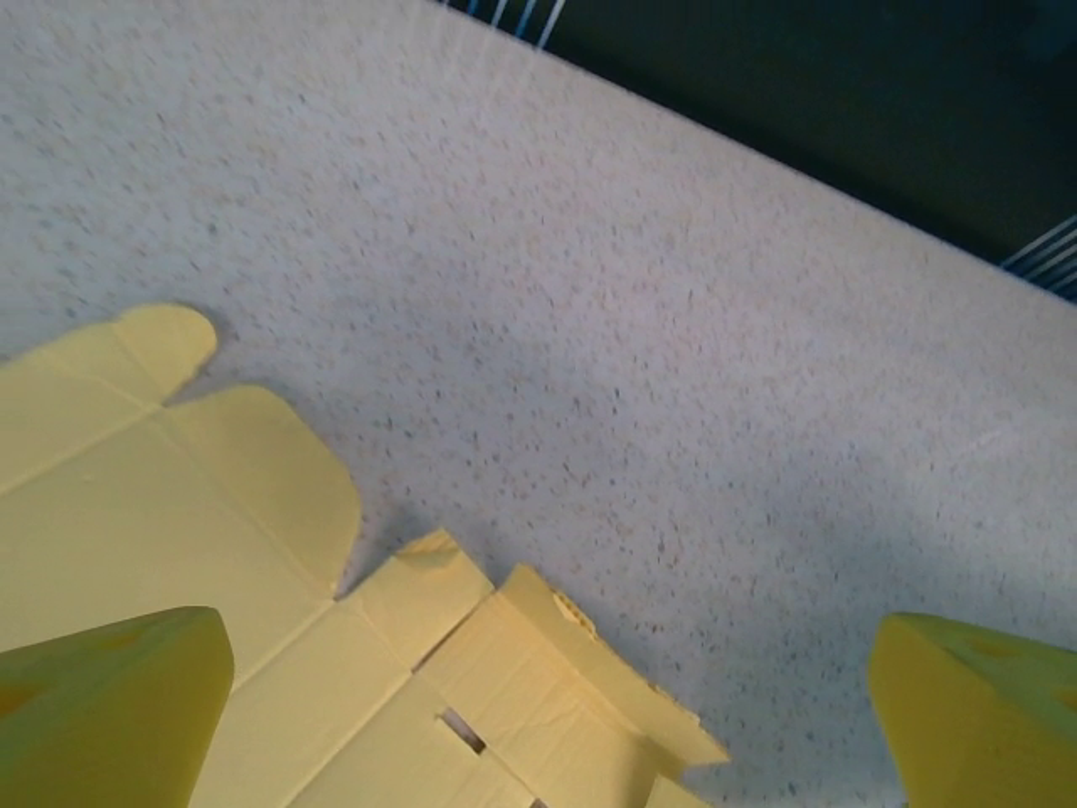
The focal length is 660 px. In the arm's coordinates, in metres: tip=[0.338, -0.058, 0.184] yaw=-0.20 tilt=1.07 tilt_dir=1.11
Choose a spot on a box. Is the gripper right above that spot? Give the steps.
Box: pixel (221, 558)
Spot straight below the gripper: (338, 728)
Offset right in the picture ≈ -0.051 m
Offset up in the picture ≈ 0.053 m
Picture right, in the arm's axes = (cos(yaw), sin(yaw)) = (cos(-0.20), sin(-0.20)) = (0.980, -0.199)
Picture up, in the arm's axes = (-sin(yaw), cos(yaw)) = (0.199, 0.980)
Move = offset right × picture right + offset up × picture up = -0.051 × (0.980, -0.199) + 0.053 × (0.199, 0.980) = (-0.039, 0.062) m
New position = tip + move = (0.338, -0.058) + (-0.039, 0.062) = (0.299, 0.004) m
Distance to move = √((-0.039)² + 0.062²) = 0.073 m
Lined up (within 0.02 m)? 0.073 ≥ 0.02, so no
